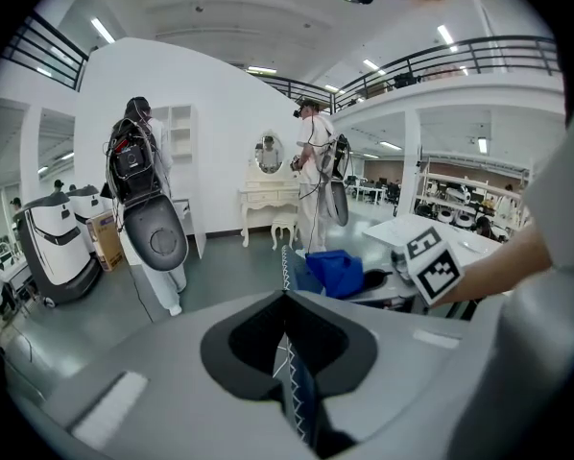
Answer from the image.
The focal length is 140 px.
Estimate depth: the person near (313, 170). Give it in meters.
I'd estimate 1.146 m.
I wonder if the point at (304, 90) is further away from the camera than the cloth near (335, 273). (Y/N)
Y
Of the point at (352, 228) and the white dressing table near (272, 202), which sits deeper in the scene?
Probably the point at (352, 228).
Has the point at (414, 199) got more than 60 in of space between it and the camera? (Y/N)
Y
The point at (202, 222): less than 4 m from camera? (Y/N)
Y
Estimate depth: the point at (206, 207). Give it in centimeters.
Maybe 185.6 cm.
